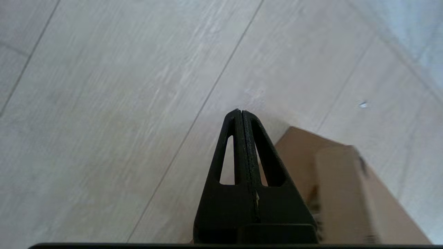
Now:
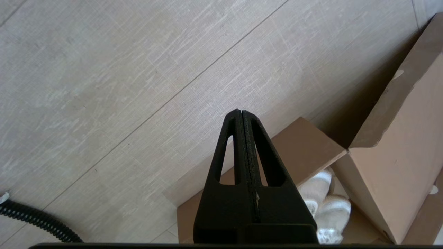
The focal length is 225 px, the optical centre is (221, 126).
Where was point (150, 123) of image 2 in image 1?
[148, 215]
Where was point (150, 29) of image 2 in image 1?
[113, 127]
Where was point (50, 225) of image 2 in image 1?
out of view
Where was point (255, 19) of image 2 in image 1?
[212, 75]
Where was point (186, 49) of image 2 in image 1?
[156, 131]
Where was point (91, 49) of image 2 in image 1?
[63, 169]
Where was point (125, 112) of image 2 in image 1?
[119, 214]
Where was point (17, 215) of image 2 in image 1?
out of view
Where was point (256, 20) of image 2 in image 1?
[214, 76]
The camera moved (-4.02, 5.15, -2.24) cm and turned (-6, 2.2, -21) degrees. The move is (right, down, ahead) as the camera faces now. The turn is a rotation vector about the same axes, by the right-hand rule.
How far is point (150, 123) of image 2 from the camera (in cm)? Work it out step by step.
Same point in image 1: (148, 215)
Lens distortion: small
Without the rotation = (148, 215) rotated by (6, -2.2, 21) degrees = (118, 158)
Disparity in y = 158 - 123 = 35 px
Pixels from centre = 158 - 126 = 32 px
Depth = (focal length * move down - pixels from centre * move ahead) / disparity = (225 * 5.15 - 32 * (-2.24)) / 35 = (1158.75 - (-71.68)) / 35 = 1230.43 / 35 = 35.2 cm
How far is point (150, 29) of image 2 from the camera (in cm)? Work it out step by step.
Same point in image 1: (113, 127)
Lens distortion: small
Without the rotation = (113, 127) rotated by (6, -2.2, 21) degrees = (112, 62)
Disparity in x = 112 - 150 = -38 px
Pixels from centre = 112 - 221 = -109 px
Depth = (focal length * move right - pixels from centre * move ahead) / disparity = (225 * (-4.02) - (-109) * (-2.24)) / (-38) = (-904.5 - 244.16) / (-38) = -1148.66 / (-38) = 30.2 cm
